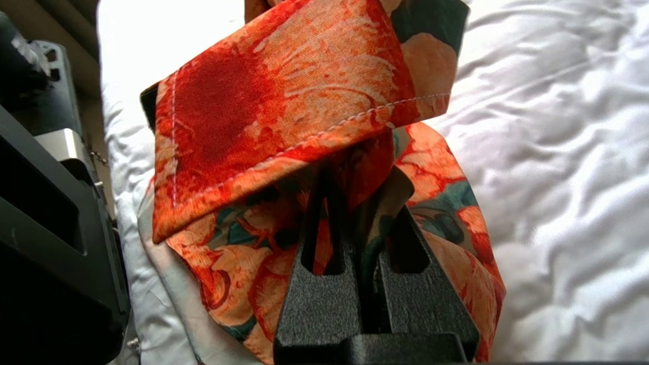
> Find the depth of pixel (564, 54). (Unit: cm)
Looks like 40.9 cm.
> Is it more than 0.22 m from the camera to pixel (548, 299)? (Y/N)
Y
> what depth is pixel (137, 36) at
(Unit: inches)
Depth: 22.4 in.
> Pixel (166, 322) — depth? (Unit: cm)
35.4 cm from the camera.
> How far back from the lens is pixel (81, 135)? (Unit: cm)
It's 47.0 cm away.
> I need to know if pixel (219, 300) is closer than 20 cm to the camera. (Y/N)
N
